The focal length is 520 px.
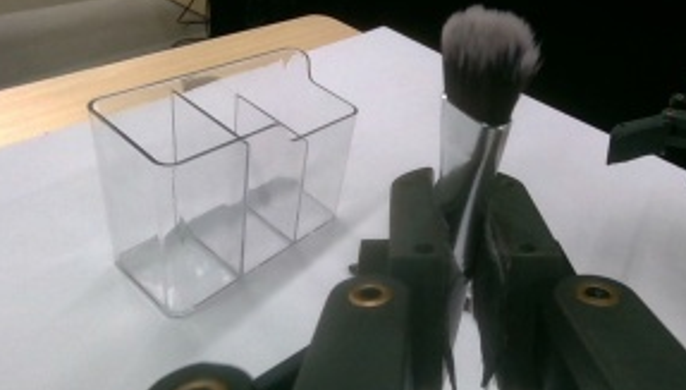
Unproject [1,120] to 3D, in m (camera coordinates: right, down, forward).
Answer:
(-0.254, -0.056, 0.418)

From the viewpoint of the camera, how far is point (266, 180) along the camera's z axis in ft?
0.891

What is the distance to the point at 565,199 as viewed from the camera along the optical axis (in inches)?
16.28

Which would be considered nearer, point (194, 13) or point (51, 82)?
point (51, 82)

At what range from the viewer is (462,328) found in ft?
0.988

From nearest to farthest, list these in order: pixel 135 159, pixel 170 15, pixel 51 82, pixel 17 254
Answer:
pixel 135 159
pixel 17 254
pixel 51 82
pixel 170 15

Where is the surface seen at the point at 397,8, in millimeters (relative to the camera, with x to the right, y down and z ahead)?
(135, -455, 1245)

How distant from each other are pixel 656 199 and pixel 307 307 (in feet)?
1.085

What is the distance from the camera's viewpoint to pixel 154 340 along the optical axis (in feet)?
0.888

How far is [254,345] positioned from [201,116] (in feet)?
0.391

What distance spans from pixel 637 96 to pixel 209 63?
799 millimetres

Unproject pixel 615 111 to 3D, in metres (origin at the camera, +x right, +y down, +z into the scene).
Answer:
(0.542, -0.167, 0.971)

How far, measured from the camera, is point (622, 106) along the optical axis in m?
0.955

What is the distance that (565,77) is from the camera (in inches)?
39.81

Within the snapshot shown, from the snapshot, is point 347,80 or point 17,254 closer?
point 17,254

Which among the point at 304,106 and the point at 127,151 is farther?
the point at 304,106

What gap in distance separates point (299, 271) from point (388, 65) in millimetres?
307

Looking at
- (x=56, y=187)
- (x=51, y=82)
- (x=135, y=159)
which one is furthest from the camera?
(x=51, y=82)

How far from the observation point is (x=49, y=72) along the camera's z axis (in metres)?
1.620

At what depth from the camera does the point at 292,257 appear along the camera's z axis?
1.070ft

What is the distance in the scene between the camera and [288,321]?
28.9cm

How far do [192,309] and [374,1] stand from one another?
115.6cm

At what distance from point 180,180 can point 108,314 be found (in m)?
0.098
